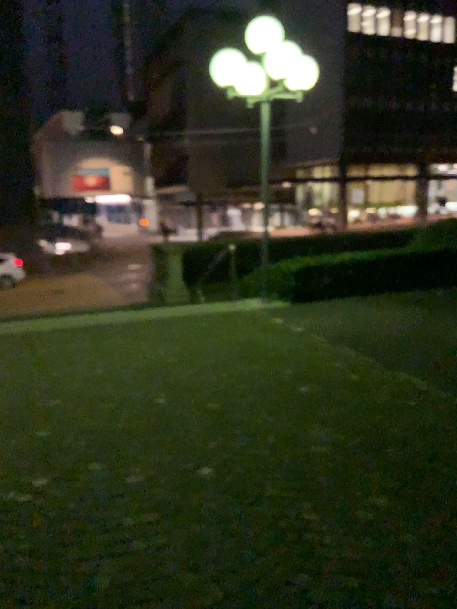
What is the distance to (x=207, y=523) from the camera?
2549 millimetres

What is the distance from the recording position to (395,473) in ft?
9.73

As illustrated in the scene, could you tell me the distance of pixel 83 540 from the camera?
2.44m

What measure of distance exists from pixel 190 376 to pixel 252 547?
2.56 metres

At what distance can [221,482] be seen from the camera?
2924 millimetres

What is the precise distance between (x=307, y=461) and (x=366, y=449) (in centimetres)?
42

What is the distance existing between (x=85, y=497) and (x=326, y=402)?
2.00 meters

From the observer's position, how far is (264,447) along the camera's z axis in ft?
10.9

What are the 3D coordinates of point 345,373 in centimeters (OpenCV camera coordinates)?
(108, 69, 473)

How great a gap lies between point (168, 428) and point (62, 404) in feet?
3.43

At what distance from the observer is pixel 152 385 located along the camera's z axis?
4.60 m

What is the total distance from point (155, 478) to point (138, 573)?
0.80 meters

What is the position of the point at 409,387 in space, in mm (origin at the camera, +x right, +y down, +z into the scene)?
(1525, 754, 4332)

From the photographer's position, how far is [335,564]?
224 cm

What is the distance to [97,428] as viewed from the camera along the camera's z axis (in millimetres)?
3703

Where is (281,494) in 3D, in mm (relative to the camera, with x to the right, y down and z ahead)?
(287, 1059, 2777)

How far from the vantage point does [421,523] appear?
8.19 ft
